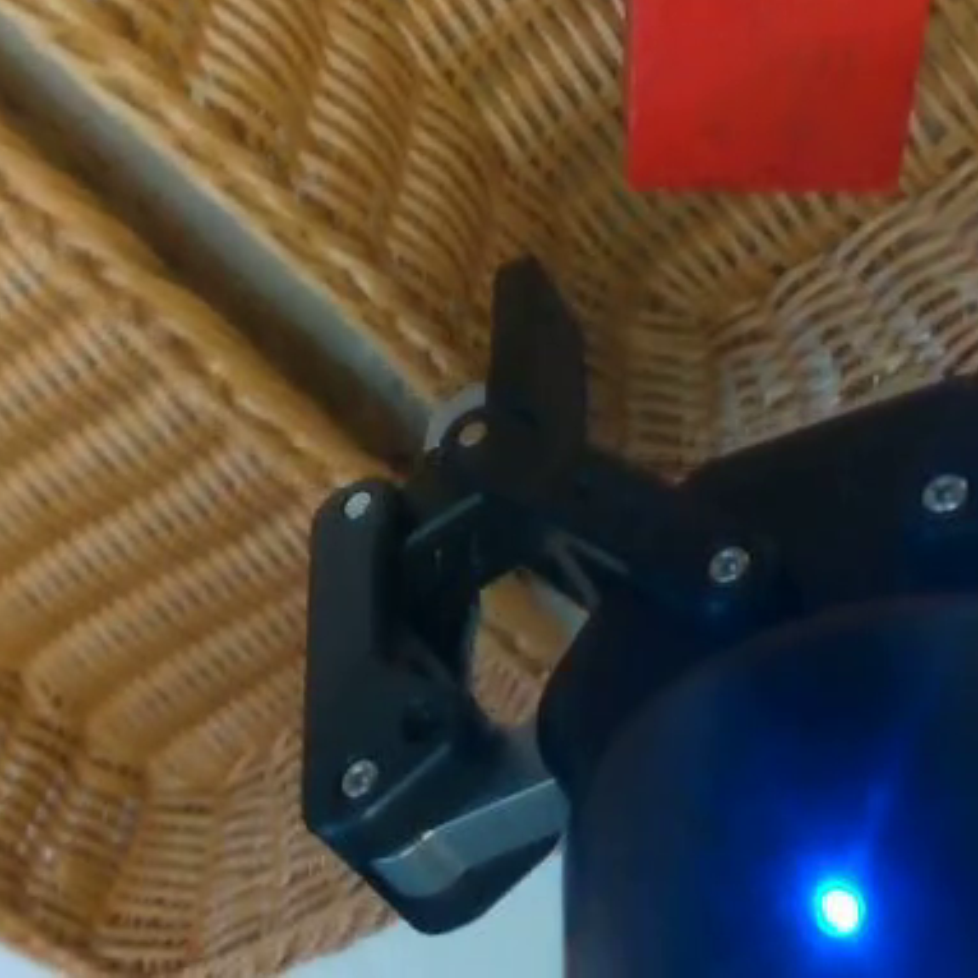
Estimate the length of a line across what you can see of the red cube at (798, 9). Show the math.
True size: about 5.1 cm
Edges: (630, 6), (929, 12)
Apparent size = sqrt((929 - 630)^2 + (12 - 6)^2) = 299 px
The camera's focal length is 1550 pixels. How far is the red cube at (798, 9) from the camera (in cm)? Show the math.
Depth = focal length * true size / apparent size = 1550 * 5.1 / 299 = 26.4 cm
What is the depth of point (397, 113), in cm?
32.2
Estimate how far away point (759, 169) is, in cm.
28.2
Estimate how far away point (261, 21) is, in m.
0.299
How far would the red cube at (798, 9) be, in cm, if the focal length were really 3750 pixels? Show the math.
Depth = focal length * true size / apparent size = 3750 * 5.1 / 299 = 64.0 cm
